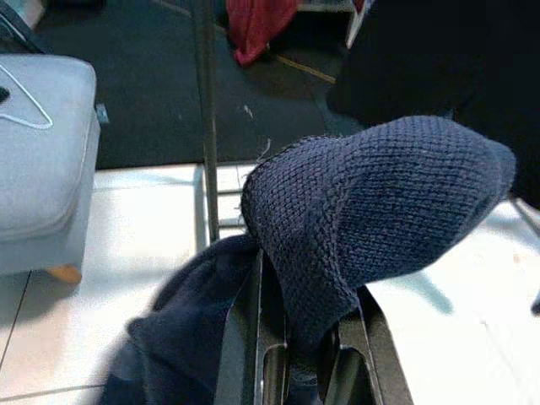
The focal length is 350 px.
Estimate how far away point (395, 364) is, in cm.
6.4
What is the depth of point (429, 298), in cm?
92.6
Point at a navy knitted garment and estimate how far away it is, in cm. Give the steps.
Location: (360, 208)
Opposite edges: (275, 266), (463, 126)
Span in the image = sqrt((463 - 275)**2 + (266 - 126)**2) = 234 px
Real span ~ 4.7 cm
Depth = focal length * real span / span in the image = 350 * 4.7 / 234 = 7.0 cm
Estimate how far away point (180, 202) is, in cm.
107.0
